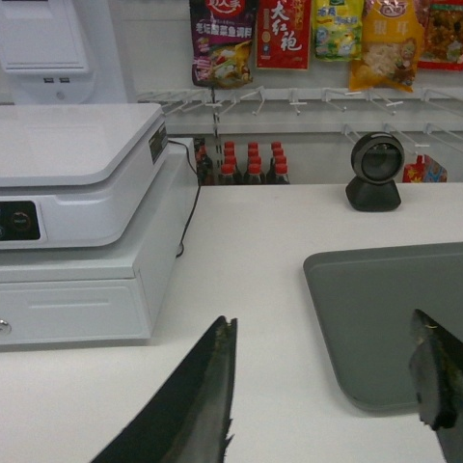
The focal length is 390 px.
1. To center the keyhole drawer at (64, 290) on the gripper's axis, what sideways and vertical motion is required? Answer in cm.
It's 21.8 centimeters to the left and 16.3 centimeters down in the gripper's frame.
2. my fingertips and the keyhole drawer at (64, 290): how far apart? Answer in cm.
That's about 34.9 centimeters.
